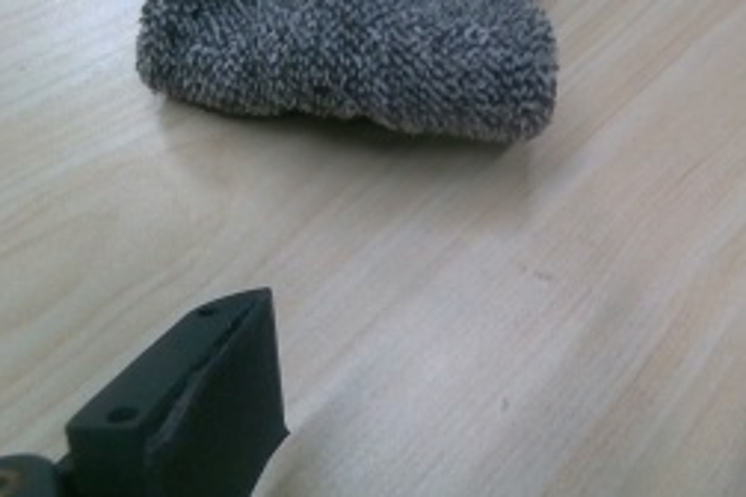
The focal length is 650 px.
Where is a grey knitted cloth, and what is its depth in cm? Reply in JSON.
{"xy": [347, 25], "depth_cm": 13.0}
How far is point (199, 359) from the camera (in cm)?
7.5
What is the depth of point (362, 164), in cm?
15.5
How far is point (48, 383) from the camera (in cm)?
12.0
